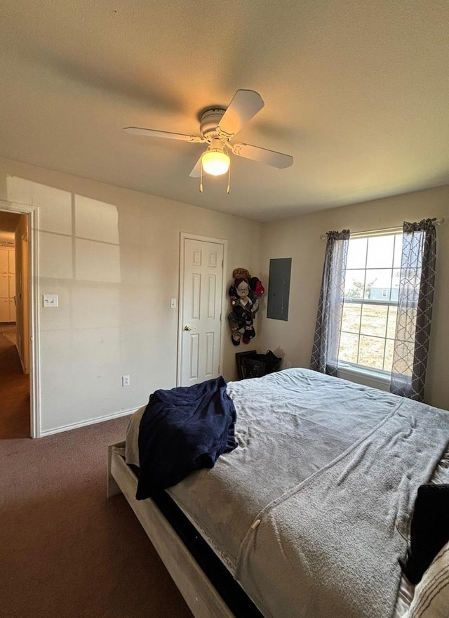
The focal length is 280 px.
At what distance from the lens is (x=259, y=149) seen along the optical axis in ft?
5.07

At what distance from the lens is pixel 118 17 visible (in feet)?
3.43

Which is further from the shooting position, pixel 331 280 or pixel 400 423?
pixel 331 280

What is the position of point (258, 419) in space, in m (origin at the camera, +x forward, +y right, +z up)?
(1.72, 0.21, -0.69)

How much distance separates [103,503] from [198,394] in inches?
37.3

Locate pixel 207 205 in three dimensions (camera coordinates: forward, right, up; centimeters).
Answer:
(338, -21, 127)

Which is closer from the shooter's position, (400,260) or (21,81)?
(21,81)

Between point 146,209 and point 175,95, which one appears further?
point 146,209

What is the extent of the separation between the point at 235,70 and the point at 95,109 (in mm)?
850

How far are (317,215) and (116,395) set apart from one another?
3.19m

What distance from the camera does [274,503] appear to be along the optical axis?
1.04 m

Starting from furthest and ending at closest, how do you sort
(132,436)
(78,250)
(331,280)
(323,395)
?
(331,280) > (78,250) > (323,395) > (132,436)

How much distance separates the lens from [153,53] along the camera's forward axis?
3.91 feet

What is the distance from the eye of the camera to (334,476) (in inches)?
47.5

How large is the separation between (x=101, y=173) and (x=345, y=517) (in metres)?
2.96

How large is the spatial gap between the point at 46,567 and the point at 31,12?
2.49 m

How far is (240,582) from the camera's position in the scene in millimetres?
951

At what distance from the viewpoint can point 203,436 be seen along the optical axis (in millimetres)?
1356

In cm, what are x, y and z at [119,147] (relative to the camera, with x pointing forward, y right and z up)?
(200, -76, 117)

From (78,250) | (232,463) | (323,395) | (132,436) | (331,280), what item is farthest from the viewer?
(331,280)

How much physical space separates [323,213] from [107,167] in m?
2.44

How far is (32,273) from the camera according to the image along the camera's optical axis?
2.45 meters

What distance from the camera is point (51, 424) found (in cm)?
264
